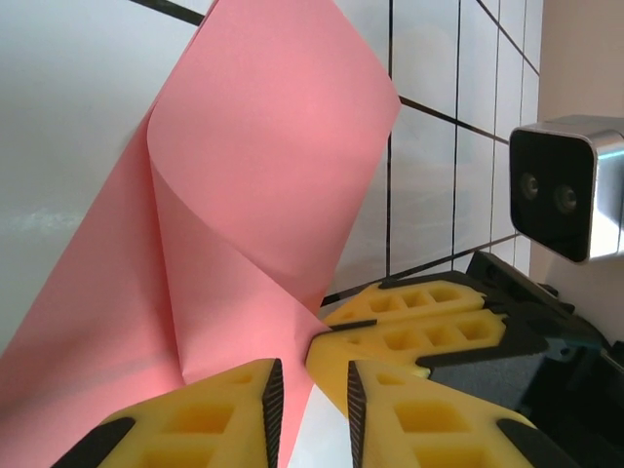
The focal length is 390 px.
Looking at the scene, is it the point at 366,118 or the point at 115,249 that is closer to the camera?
the point at 115,249

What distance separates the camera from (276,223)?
0.15 m

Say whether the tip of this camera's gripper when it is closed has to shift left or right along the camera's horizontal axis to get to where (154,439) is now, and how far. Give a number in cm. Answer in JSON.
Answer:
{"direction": "left", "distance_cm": 2.6}

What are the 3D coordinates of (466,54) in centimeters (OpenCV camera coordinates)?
(11.8, -13.8, 29.0)

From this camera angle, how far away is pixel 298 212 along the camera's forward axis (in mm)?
155

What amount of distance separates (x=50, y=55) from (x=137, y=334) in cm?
7.3

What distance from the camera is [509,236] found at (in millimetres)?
425

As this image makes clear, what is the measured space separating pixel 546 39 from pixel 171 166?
1.965 ft

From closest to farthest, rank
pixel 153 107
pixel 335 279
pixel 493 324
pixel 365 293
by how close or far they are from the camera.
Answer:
pixel 153 107 → pixel 493 324 → pixel 365 293 → pixel 335 279

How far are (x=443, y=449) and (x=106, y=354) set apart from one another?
3.36 inches

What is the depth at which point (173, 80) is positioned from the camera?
111mm

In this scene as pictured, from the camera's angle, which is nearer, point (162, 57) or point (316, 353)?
point (162, 57)

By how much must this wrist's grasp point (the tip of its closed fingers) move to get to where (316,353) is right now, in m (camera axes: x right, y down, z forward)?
(0.001, 0.006, 0.039)

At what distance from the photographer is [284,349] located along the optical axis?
138 millimetres

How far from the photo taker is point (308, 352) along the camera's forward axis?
13.9 centimetres

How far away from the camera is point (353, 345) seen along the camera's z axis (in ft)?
0.41

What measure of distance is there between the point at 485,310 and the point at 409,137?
122 millimetres

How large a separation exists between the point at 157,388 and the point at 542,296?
0.14 meters

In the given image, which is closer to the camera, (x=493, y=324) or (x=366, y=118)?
(x=493, y=324)

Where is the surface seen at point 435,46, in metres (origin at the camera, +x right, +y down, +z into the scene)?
(0.080, -0.122, 0.246)

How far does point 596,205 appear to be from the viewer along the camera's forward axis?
0.11 metres

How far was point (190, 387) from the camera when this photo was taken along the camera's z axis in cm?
7.5

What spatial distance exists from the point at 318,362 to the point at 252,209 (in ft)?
0.19

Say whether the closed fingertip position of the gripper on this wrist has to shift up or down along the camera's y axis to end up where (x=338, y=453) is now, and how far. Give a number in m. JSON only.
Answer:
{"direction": "down", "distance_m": 0.073}

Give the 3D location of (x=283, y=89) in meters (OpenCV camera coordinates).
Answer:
(-0.010, -0.055, 0.145)

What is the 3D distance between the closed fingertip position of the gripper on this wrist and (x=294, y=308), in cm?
4.4

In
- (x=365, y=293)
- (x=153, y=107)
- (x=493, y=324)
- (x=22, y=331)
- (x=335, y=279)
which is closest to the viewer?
(x=22, y=331)
